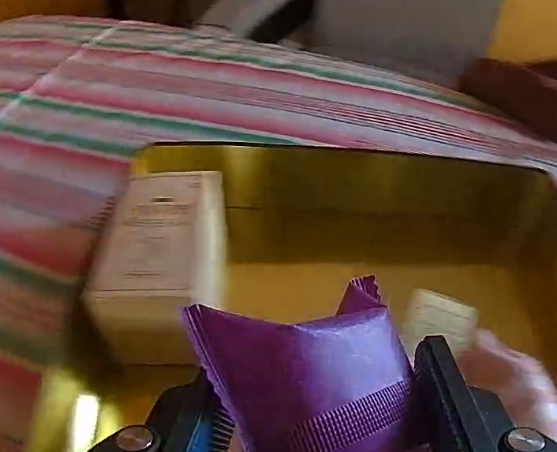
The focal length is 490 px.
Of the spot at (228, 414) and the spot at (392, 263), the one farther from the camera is the spot at (392, 263).
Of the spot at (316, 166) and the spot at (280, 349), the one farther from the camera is the spot at (316, 166).
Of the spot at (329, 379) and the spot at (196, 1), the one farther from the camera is the spot at (196, 1).
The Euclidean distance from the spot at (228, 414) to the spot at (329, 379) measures 2.4 centimetres.
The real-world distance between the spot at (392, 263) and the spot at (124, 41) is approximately 41.4 centimetres.
